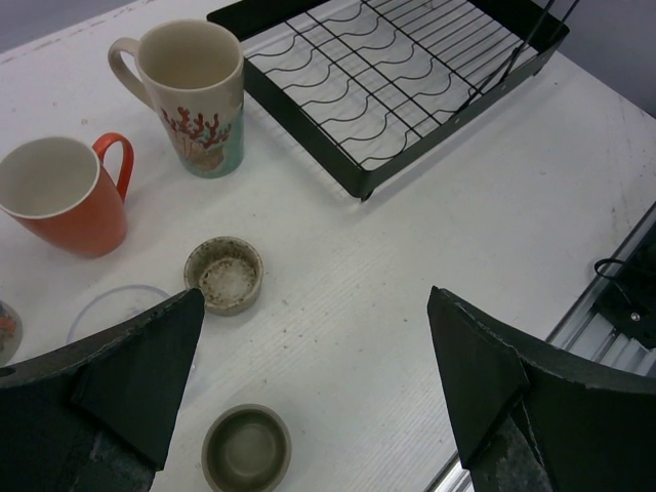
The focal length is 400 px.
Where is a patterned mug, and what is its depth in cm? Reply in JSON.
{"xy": [195, 92], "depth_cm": 33.5}
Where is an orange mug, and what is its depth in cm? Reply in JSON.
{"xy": [62, 195], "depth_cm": 36.1}
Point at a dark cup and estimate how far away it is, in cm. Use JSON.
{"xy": [246, 449], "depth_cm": 33.3}
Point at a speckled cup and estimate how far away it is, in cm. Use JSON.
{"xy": [223, 275], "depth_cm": 40.1}
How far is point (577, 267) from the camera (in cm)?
46.0
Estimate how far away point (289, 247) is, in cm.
42.9
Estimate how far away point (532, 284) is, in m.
0.44
